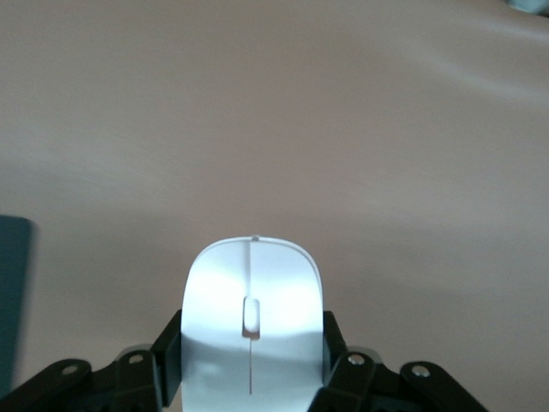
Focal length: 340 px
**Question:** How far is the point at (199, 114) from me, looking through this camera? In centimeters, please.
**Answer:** Its depth is about 30.0 cm.

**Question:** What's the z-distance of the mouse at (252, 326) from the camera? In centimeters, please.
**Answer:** 13.0 cm or so.

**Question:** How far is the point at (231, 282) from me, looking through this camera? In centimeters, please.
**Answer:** The camera is 13.1 cm from the point at (231, 282).

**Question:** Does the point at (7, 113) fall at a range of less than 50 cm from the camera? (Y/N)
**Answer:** Y

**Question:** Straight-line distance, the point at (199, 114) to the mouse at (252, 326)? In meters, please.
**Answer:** About 0.221 m apart.

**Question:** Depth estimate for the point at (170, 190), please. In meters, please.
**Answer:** That's 0.299 m.

